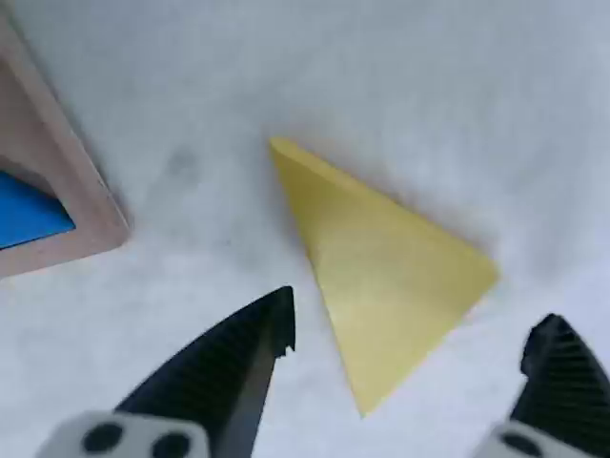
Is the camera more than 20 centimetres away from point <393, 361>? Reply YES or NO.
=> NO
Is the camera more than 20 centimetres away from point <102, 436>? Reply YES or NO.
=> NO
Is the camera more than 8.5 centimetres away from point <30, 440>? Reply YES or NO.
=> YES
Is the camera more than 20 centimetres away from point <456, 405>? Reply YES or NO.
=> NO
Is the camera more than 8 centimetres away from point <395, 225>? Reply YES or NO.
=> YES
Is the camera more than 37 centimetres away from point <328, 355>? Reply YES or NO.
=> NO
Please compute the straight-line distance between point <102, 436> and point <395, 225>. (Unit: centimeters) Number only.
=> 8.4
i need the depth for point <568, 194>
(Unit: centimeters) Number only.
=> 11.2
